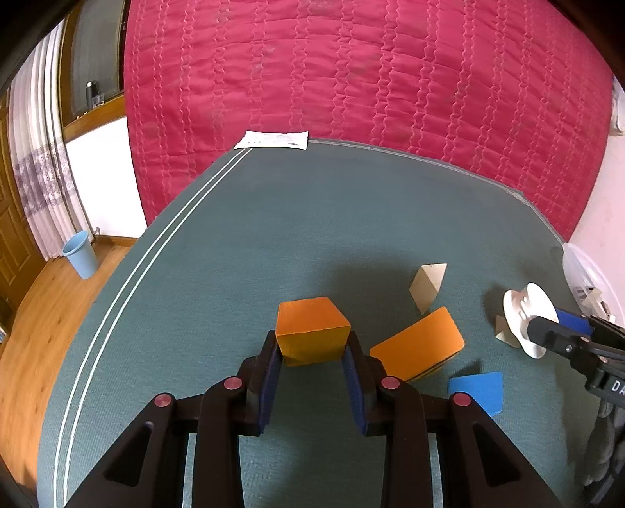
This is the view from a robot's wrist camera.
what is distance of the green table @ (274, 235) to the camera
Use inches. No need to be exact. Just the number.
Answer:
9
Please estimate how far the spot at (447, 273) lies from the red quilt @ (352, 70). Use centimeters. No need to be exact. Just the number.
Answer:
50
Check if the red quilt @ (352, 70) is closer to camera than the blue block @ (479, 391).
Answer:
No
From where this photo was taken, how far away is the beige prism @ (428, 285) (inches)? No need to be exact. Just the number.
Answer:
6
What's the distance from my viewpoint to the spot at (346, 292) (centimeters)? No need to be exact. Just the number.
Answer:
19
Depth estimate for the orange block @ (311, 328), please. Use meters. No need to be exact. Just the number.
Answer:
0.10
